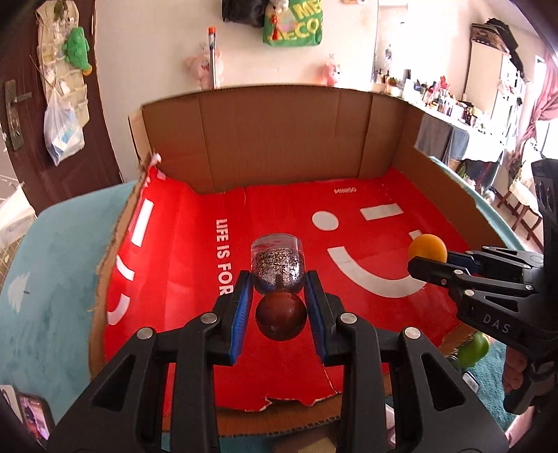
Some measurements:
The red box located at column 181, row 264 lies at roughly 18.4 centimetres from the camera.
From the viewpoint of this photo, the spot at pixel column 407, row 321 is 15.5 centimetres away.
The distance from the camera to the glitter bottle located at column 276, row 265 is 10.8 centimetres.
